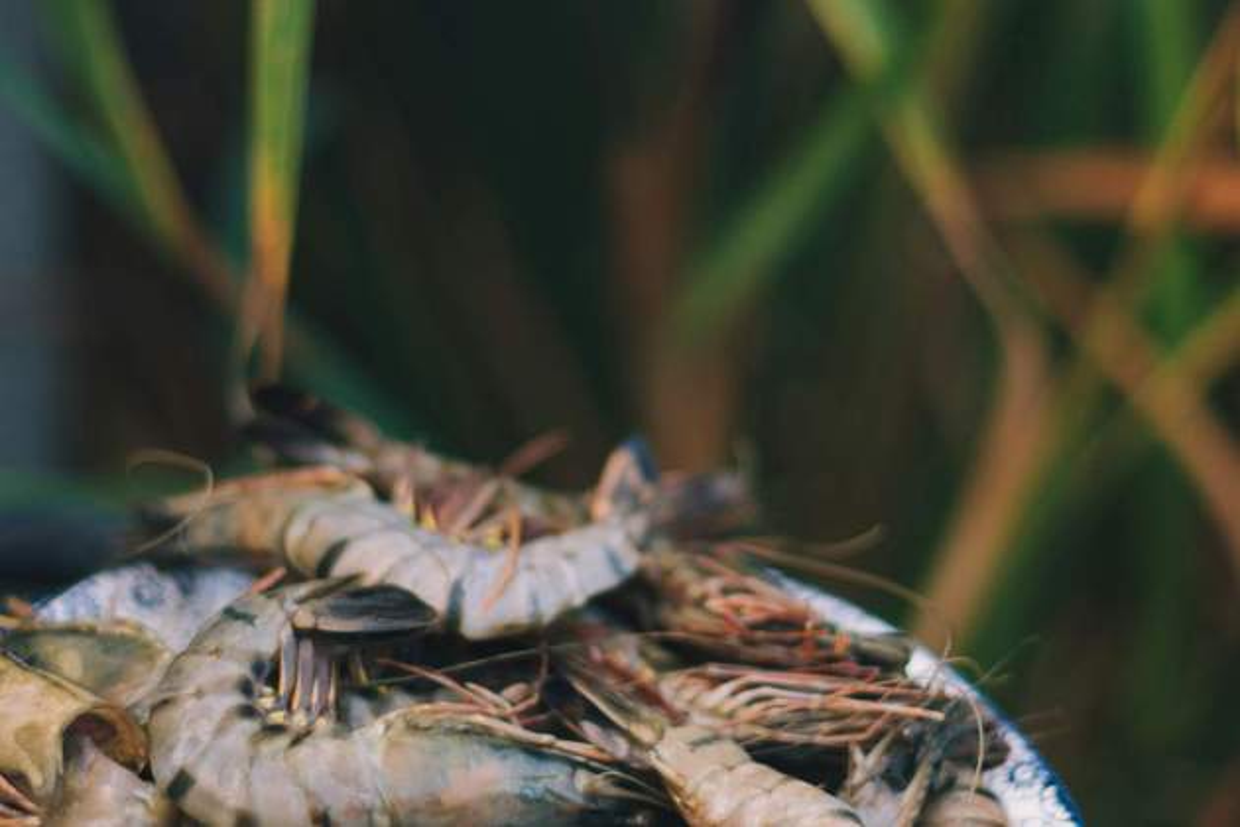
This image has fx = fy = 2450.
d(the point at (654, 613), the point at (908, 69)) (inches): 9.6
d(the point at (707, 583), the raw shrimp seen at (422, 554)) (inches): 3.1
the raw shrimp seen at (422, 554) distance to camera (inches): 22.1
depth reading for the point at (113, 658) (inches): 21.5
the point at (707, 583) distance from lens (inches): 23.7
